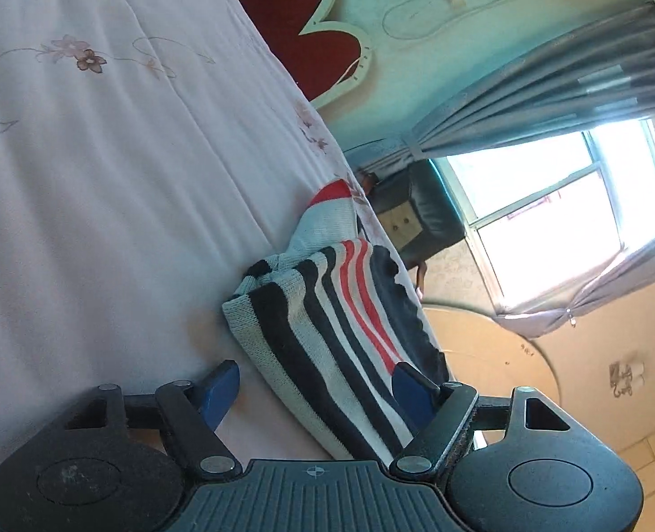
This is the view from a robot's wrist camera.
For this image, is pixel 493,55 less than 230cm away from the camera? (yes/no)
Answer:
Yes.
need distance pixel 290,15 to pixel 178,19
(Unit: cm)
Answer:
Somewhere around 159cm.
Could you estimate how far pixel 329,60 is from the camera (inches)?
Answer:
Estimated at 57in.
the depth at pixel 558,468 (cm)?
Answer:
The camera is 5cm from pixel 558,468.
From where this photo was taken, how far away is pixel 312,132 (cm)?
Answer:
Approximately 39cm.
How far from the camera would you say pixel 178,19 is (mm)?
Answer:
Roughly 207mm from the viewpoint.
